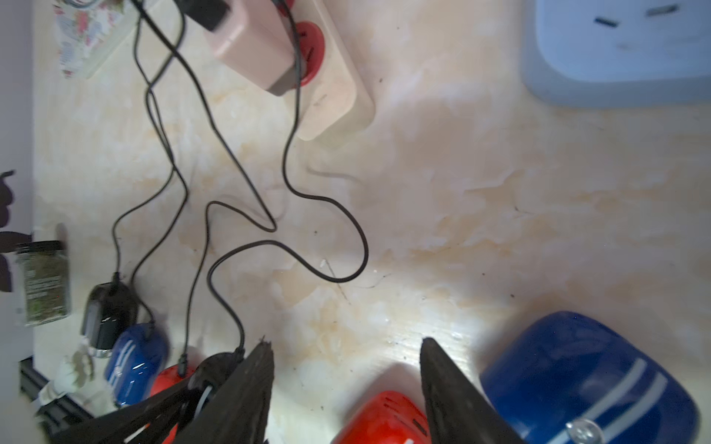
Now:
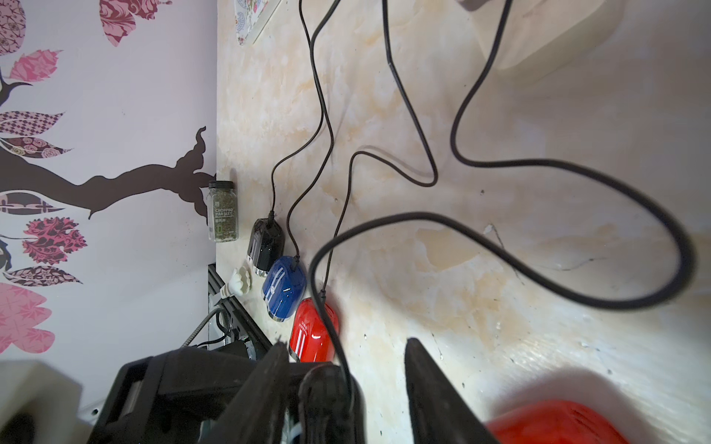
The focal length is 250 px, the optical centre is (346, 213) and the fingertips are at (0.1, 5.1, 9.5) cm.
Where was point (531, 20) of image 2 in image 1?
[318, 108]
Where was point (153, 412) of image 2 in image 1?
out of view
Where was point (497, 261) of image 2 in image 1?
[331, 288]
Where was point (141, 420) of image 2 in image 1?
out of view
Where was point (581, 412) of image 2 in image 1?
[390, 397]
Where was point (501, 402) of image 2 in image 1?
[348, 409]
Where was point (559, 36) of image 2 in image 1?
[334, 121]
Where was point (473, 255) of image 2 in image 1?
[315, 287]
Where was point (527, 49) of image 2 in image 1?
[319, 127]
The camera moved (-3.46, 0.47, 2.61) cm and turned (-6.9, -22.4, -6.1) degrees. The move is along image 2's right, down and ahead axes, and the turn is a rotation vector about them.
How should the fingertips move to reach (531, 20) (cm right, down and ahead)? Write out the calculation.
In image 1: (318, 108)
Lens distortion: small
Without the rotation = (318, 108) rotated by (6.9, 22.4, 6.1) degrees = (434, 67)
Shift in x = 434 - 531 = -97 px
Pixels from centre = 434 - 346 = 88 px
Depth = (focal length * move right - pixels from centre * move ahead) / shift = (250 * (-3.46) - 88 * 2.61) / (-97) = (-865 - 229.68) / (-97) = -1094.68 / (-97) = 11.3 cm
Right of the camera ~ 8.5 cm
Down from the camera ~ -8.2 cm
Offset = (right, down, depth) - fingertips = (8.5, -8.2, 11.3) - (0.1, 5.1, 9.5) = (8.4, -13.3, 1.8) cm
Between the fingers? no
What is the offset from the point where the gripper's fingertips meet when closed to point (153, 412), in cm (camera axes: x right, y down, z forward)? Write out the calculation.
In image 1: out of view, so can't triangulate
Estimated depth ~ 10.9 cm
Right of the camera ~ -8.4 cm
Down from the camera ~ 8.1 cm
Offset = (right, down, depth) - fingertips = (-8.4, 8.1, 10.9) - (0.1, 5.1, 9.5) = (-8.5, 3.0, 1.4) cm
Between the fingers? no
